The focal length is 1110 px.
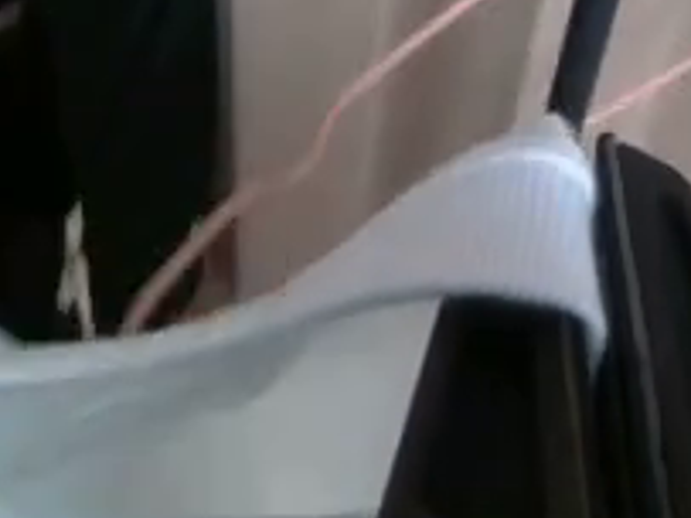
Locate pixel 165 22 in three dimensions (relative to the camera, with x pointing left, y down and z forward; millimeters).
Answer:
(110, -151, 721)

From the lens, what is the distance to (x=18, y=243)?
1.985 feet

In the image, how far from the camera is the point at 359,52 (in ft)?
2.731

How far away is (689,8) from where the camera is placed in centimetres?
76.4

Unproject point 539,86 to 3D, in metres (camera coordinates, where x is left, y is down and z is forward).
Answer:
(-0.144, -0.126, 0.794)

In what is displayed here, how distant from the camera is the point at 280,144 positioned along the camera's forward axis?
894 millimetres

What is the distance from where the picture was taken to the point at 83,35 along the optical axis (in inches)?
25.15

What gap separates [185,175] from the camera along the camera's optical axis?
0.839 m

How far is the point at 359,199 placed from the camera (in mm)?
938

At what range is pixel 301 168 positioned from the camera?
35.28 inches

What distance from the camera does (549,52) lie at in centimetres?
77.6
